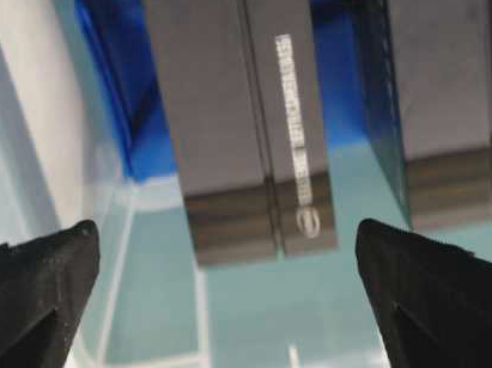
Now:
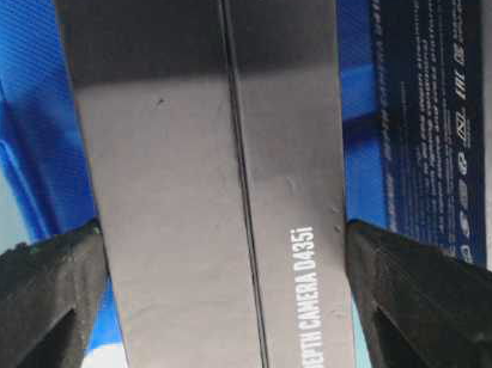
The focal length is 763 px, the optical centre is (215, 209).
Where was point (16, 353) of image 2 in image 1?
on the gripper
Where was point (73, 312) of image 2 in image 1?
on the gripper
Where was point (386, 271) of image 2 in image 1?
on the gripper
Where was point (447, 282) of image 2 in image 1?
on the gripper
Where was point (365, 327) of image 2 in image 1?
on the gripper
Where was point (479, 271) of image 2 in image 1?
on the gripper
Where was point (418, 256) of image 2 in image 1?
on the gripper
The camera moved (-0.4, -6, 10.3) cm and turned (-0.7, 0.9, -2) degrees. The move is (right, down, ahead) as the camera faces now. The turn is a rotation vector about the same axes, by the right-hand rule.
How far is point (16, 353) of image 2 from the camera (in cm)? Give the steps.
Same point in image 1: it moves with the camera, so can't triangulate
Estimated depth ≈ 11.2 cm
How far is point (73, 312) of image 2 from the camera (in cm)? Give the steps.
Same point in image 1: it moves with the camera, so can't triangulate
Estimated depth ≈ 14.2 cm
